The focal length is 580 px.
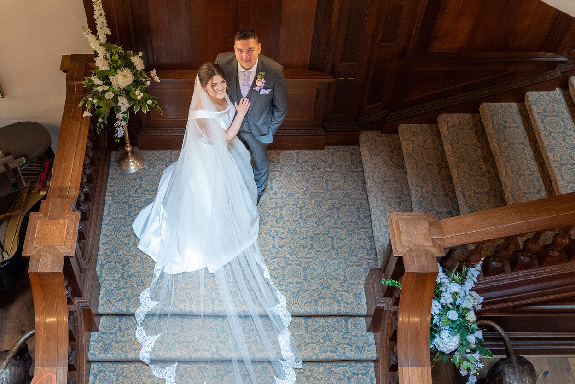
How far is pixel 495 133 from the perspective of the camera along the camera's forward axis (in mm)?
5630

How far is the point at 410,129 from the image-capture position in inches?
232

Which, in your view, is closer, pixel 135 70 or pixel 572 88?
pixel 135 70

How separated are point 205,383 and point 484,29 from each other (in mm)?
3844

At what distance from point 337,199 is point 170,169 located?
5.20 feet

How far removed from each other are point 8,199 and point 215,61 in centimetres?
228

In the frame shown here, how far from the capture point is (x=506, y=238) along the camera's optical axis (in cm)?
449

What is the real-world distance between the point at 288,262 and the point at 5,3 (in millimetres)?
3281

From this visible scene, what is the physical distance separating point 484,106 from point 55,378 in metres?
4.54

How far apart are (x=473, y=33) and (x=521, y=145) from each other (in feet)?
3.73

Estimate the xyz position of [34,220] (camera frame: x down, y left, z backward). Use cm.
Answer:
(21, 183, -403)

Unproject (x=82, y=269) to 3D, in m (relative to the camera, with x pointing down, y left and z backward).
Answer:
(0.63, 1.66, -4.56)

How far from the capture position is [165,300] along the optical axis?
4.69m

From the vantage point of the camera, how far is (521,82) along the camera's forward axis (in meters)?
5.75

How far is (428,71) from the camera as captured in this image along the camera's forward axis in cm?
549

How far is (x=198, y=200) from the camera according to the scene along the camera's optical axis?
467 cm

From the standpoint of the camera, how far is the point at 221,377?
4.54m

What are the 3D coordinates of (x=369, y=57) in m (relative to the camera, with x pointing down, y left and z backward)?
(-1.22, -0.74, -5.24)

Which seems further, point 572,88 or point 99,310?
point 572,88

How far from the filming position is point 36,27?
4791 millimetres
